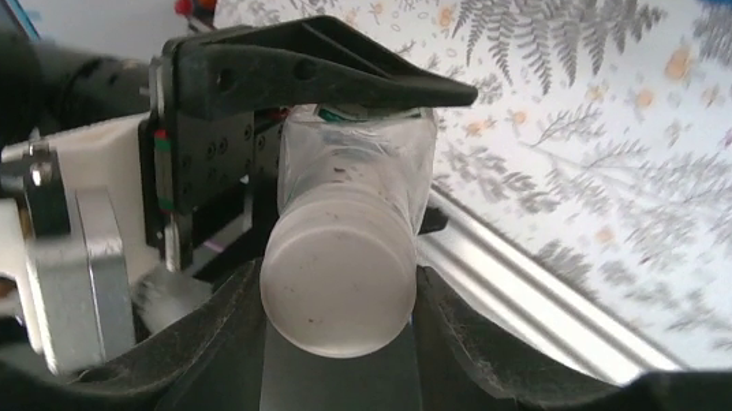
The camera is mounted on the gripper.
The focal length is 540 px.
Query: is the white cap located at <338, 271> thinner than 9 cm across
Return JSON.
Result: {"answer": true}
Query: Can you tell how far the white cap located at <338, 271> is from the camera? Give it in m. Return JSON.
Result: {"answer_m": 0.132}
